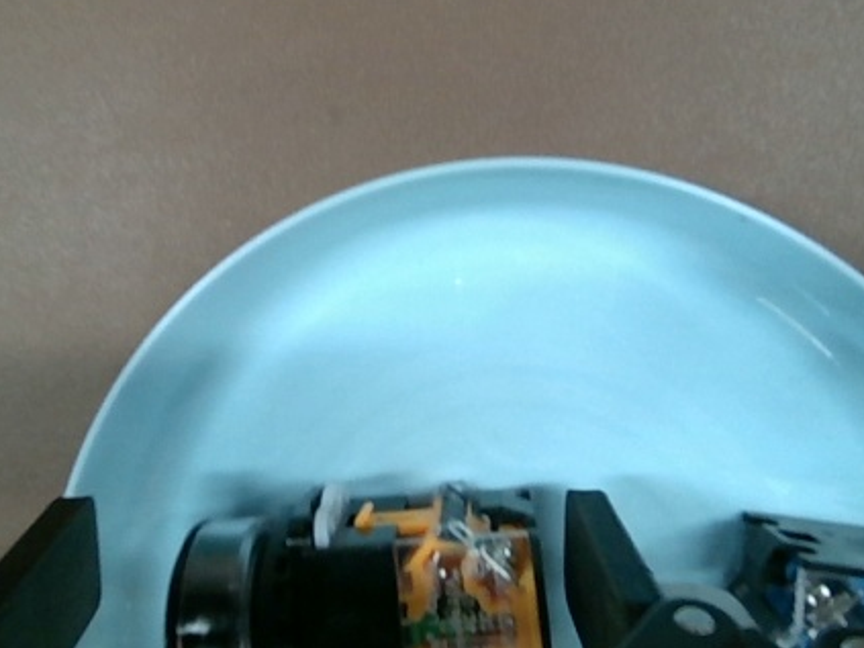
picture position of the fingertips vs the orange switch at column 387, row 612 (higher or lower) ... higher
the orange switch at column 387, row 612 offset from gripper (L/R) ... 1 cm to the right
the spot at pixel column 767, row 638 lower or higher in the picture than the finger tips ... lower
